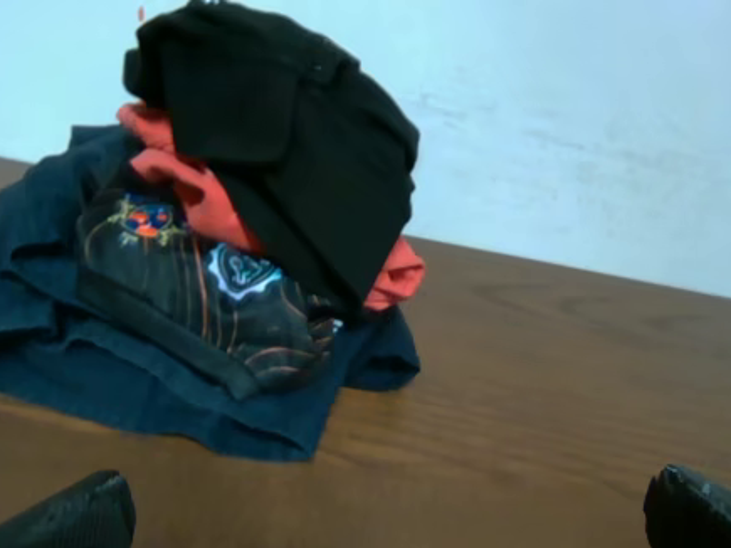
[request] tool tip to the black garment at x=305, y=135, distance please
[reply] 25.6 cm.
[request] Quick one: fingertip distance to the black cloth at x=31, y=345?
[reply] 29.4 cm.
